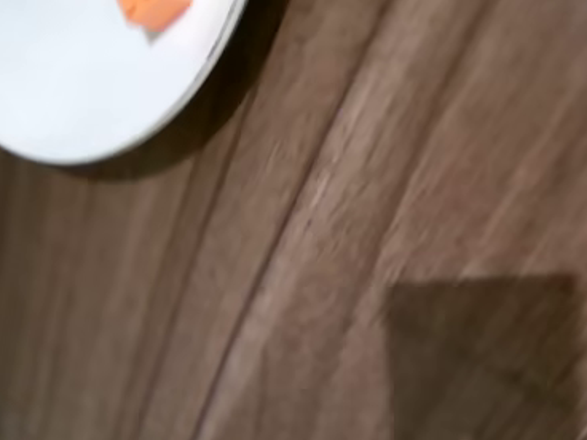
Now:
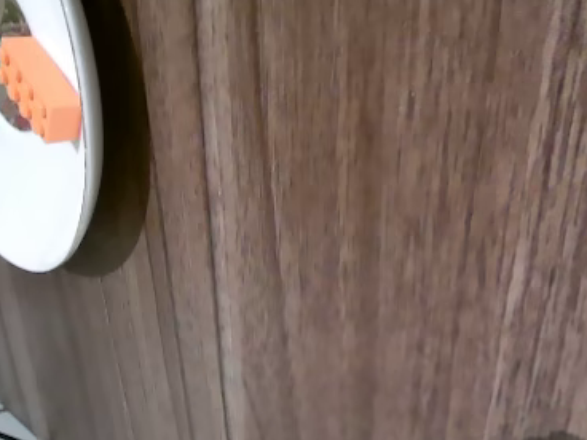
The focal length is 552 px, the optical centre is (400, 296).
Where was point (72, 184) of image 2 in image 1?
[136, 79]
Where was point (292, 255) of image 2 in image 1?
[402, 251]
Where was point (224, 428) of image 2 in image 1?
[208, 388]
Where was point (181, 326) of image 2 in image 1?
[199, 270]
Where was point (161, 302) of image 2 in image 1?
[181, 237]
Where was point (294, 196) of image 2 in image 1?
[435, 198]
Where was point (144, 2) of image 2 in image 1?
out of view
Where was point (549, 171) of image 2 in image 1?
out of view
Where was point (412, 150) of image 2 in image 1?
out of view
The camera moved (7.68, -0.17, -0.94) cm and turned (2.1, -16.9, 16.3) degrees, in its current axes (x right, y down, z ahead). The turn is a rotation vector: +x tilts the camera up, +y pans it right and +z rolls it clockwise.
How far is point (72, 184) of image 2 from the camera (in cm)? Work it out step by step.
Same point in image 1: (136, 79)
Lens distortion: small
With the camera's turn undone = (136, 79) rotated by (-2.1, 16.9, -16.3) degrees = (275, 174)
Disparity in x = 275 - 72 = 203 px
Pixels from centre = 275 - 400 = -125 px
Depth = (focal length × move right - pixels from centre × move ahead) / disparity = (552 × 7.68 - (-125) × (-0.94)) / 203 = (4239.36 - 117.5) / 203 = 4121.86 / 203 = 20.3 cm
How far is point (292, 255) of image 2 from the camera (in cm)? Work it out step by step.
Same point in image 1: (402, 251)
Lens distortion: small
With the camera's turn undone = (402, 251) rotated by (-2.1, 16.9, -16.3) degrees = (557, 247)
Disparity in x = 557 - 292 = 265 px
Pixels from centre = 557 - 400 = 157 px
Depth = (focal length × move right - pixels from centre × move ahead) / disparity = (552 × 7.68 - 157 × (-0.94)) / 265 = (4239.36 - (-147.58)) / 265 = 4386.94 / 265 = 16.6 cm
